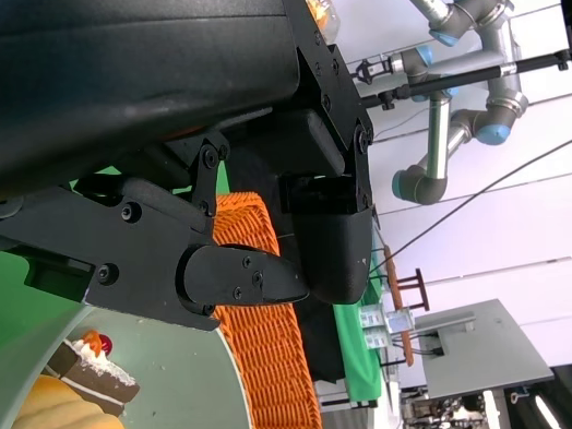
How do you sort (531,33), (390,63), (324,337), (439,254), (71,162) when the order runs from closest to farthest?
(71,162)
(324,337)
(390,63)
(531,33)
(439,254)

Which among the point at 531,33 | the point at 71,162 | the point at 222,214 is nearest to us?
the point at 71,162

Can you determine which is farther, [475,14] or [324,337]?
[475,14]

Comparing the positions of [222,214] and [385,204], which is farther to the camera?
[385,204]

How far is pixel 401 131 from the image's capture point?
1928 millimetres

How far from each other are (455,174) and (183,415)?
6.085ft

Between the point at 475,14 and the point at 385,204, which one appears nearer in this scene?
the point at 475,14

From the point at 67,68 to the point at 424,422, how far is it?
5236mm

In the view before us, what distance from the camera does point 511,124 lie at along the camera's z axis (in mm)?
1557

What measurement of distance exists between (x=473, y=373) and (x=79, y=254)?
1.400 m

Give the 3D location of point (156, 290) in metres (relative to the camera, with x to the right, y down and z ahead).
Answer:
(-0.029, 0.017, 0.096)

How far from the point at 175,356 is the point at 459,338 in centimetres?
137.1

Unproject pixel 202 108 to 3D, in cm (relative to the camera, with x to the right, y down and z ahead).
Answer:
(-1.4, -1.8, 7.4)

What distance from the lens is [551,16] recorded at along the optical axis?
67.41 inches

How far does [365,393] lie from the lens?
970 millimetres

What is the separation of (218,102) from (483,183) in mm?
2041

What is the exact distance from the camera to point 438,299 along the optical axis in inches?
83.84

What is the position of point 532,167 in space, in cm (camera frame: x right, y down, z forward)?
(108.9, -20.8, 183.6)

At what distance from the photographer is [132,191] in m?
0.090

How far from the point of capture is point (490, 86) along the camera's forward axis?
1.592m

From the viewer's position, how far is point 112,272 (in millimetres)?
88

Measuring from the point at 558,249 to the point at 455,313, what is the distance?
0.799 metres

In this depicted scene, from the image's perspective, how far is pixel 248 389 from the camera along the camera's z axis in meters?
0.452
